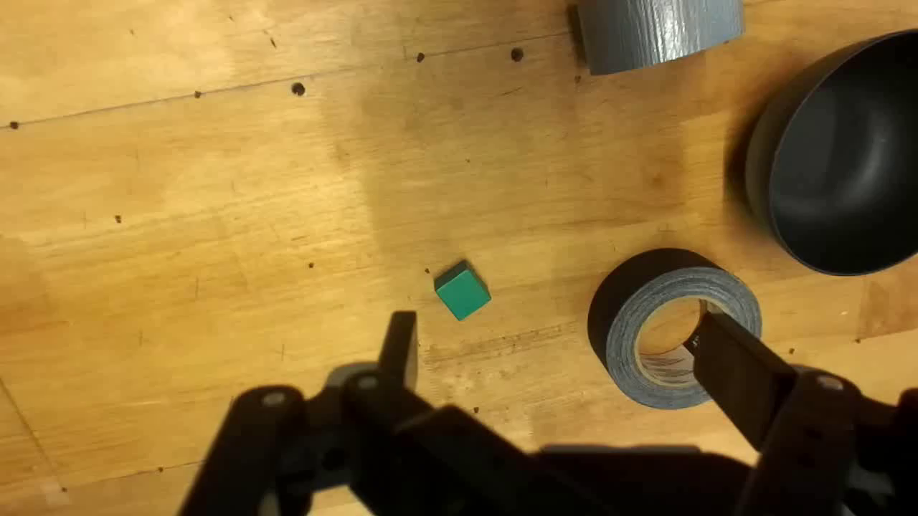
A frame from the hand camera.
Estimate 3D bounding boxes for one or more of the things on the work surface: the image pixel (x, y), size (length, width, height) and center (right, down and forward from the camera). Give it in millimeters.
green cube: [460, 288], [36, 33, 26], [2, 23, 424] mm

